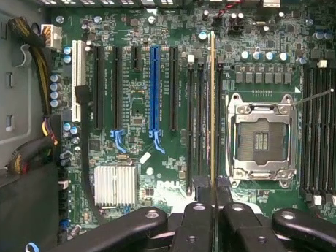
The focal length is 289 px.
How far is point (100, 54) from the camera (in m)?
0.31
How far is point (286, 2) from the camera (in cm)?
30.9
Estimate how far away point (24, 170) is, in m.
0.25
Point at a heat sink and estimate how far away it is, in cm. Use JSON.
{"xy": [114, 184], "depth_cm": 31.1}
